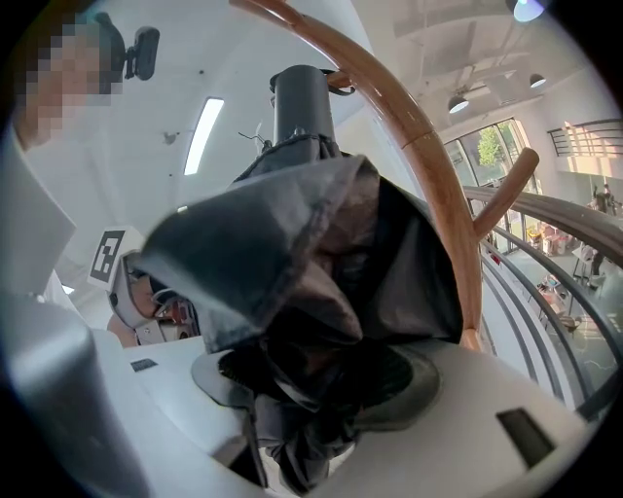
I'd like the distance from the camera to the surface at (339, 123).
A. 1.0 ft
B. 3.1 ft
C. 5.5 ft
D. 1.8 ft
C. 5.5 ft
Does the surface at (201, 140) sit beyond the 8.4 ft mark from the camera?
A. Yes
B. No
B. No
Give the depth of the surface at (197, 146) relative to the camera.
A. 2.3 ft
B. 4.3 ft
B. 4.3 ft
